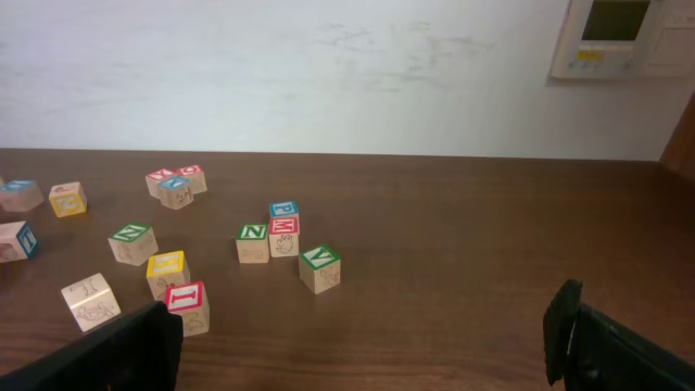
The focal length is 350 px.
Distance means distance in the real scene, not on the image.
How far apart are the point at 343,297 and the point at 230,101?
403 millimetres

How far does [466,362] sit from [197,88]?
0.54 m

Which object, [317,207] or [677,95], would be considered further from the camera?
[677,95]

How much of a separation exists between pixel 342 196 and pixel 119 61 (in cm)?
41.3

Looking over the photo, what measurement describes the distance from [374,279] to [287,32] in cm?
39.4

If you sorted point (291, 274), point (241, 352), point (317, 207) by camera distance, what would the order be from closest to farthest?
point (241, 352), point (291, 274), point (317, 207)

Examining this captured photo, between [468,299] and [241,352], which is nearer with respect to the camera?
[241,352]

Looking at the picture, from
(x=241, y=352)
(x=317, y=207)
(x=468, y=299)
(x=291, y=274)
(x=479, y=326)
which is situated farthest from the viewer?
(x=317, y=207)

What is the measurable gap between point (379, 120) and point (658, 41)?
0.45 m

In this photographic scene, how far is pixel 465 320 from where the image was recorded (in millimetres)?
310

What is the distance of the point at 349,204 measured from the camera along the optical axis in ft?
1.58

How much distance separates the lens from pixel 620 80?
0.58 metres

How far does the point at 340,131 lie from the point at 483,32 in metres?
0.27

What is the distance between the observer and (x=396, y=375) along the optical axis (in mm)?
263

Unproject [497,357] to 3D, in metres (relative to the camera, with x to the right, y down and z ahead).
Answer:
(0.122, 0.130, 0.278)

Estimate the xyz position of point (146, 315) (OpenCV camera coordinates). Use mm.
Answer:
(-44, 27, 78)

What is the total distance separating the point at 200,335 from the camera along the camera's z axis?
291mm

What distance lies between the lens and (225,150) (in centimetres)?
63.0

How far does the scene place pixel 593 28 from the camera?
1.756 ft

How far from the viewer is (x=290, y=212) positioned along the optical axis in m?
0.40

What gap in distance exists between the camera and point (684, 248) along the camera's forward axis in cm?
41.3

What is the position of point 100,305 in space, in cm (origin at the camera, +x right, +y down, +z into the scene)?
(-20.4, 9.3, 29.1)

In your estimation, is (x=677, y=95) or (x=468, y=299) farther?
(x=677, y=95)
